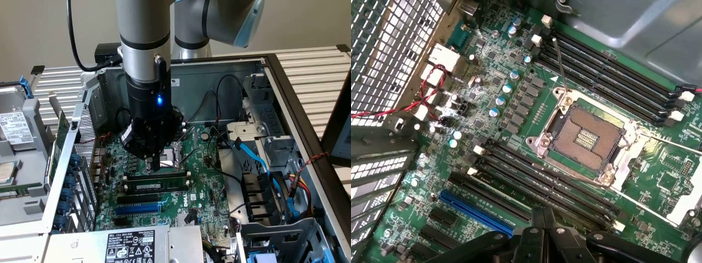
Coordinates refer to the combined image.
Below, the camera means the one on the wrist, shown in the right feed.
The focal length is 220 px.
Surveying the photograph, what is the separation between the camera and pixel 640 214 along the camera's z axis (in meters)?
0.214

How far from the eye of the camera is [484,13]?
21.4 centimetres

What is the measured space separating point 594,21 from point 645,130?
0.379 feet

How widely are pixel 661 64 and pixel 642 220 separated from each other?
153 millimetres

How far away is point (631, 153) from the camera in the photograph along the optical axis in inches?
8.01

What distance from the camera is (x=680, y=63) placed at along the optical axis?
185mm

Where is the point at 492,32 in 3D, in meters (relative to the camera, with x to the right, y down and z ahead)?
(-0.033, -0.102, 0.215)

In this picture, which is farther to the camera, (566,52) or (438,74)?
(566,52)

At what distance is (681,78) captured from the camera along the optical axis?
0.665 feet

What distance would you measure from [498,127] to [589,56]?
0.375 feet

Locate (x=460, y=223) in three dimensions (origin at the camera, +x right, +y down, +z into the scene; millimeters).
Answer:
(-66, 91, 217)

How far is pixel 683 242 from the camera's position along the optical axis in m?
0.212

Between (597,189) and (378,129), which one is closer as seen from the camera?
(378,129)

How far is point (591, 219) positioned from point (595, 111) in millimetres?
107

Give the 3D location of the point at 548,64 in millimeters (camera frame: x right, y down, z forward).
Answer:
(21, -68, 210)

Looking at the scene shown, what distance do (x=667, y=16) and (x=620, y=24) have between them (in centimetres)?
4.1

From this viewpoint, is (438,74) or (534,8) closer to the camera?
(438,74)

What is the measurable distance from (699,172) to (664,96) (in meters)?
0.080

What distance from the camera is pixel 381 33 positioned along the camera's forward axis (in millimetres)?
134

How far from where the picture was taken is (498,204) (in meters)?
0.207

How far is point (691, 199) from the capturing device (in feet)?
0.534
